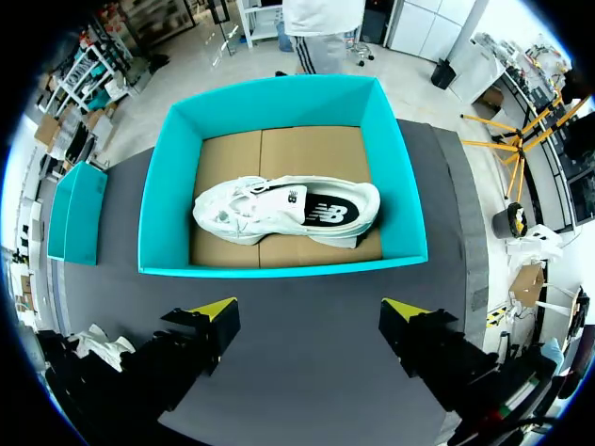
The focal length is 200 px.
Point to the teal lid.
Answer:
(76, 210)

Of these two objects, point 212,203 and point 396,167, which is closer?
point 396,167

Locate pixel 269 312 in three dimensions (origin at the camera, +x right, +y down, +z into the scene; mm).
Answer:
(-50, 154, 315)

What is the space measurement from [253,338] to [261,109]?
418mm

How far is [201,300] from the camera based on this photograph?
1.067 feet

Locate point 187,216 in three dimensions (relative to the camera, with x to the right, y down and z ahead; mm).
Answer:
(-215, -13, 346)

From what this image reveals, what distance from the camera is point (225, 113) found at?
1.051ft

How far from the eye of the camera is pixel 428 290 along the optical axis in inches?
11.86

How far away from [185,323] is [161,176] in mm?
290

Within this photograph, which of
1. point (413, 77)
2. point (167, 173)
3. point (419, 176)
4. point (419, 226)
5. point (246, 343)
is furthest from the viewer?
point (413, 77)

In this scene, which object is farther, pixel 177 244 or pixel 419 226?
pixel 177 244

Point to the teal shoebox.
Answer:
(280, 267)

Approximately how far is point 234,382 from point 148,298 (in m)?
0.263

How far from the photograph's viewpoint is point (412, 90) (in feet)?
4.450

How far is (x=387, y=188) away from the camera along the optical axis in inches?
11.01

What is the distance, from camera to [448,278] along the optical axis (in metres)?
0.302

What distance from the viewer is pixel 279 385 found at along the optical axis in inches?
11.07

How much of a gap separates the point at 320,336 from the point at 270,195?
24.7 centimetres

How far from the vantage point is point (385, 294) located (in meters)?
0.308
